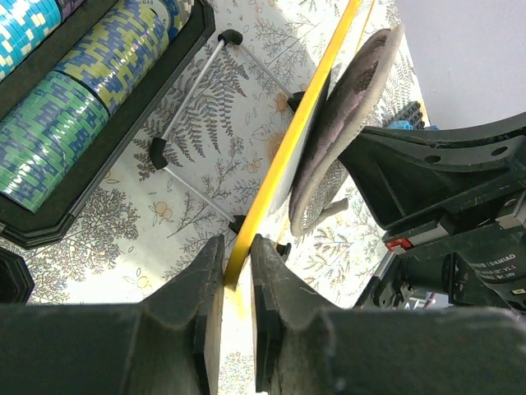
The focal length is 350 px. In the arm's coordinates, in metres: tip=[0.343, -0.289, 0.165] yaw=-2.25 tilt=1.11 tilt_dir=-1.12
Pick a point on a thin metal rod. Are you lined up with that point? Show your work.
Thin metal rod: at (253, 57)
Going straight down, the gripper lands at: (111, 237)
Error right in the picture ≈ 0.136 m
Error up in the picture ≈ 0.180 m
Picture right, in the arm's axes = (cos(yaw), sin(yaw)) = (cos(-2.25), sin(-2.25)) = (-0.628, -0.778)
Picture up, in the arm's axes = (-sin(yaw), cos(yaw)) = (0.778, -0.628)
Move = error right * picture right + error up * picture up = 0.136 * (-0.628, -0.778) + 0.180 * (0.778, -0.628) = (0.055, -0.219) m
Goal = tip + move = (0.343, -0.289) + (0.055, -0.219) = (0.398, -0.508) m
Distance to move = sqrt(0.055^2 + (-0.219)^2) = 0.226 m
Lined up (within 0.02 m)? 0.226 >= 0.02, so no
